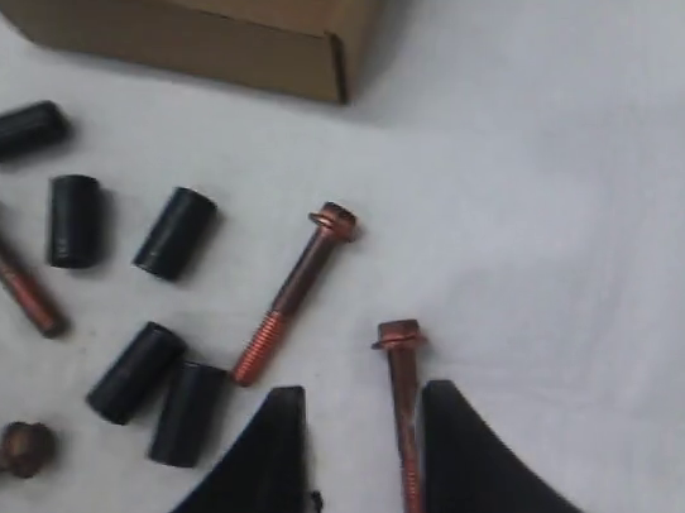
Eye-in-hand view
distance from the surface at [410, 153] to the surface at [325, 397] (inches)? 4.7 inches
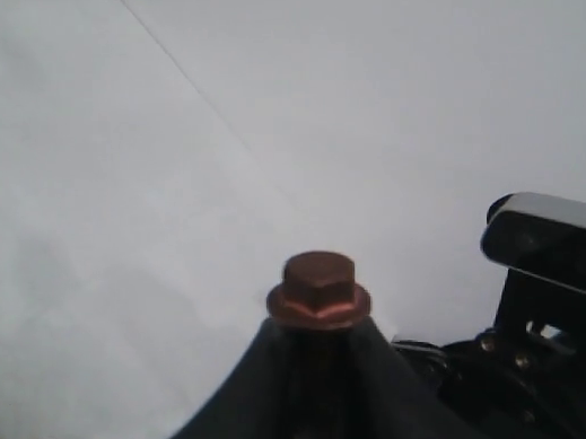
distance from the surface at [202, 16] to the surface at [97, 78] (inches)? 6.4 inches
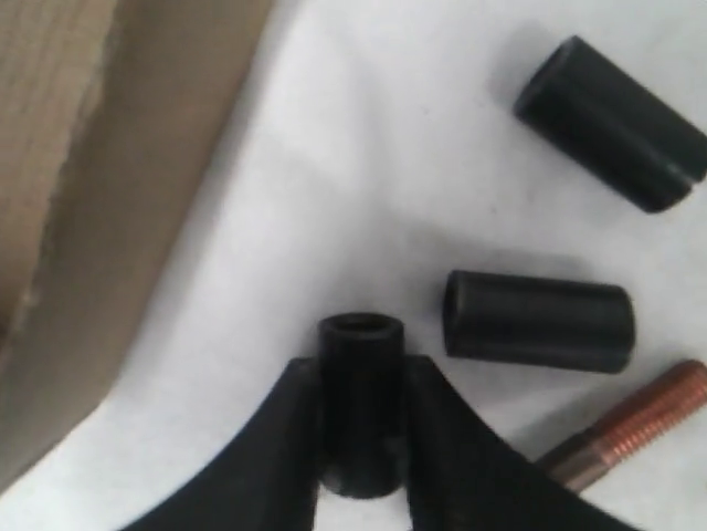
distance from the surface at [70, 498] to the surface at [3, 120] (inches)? 3.4 inches
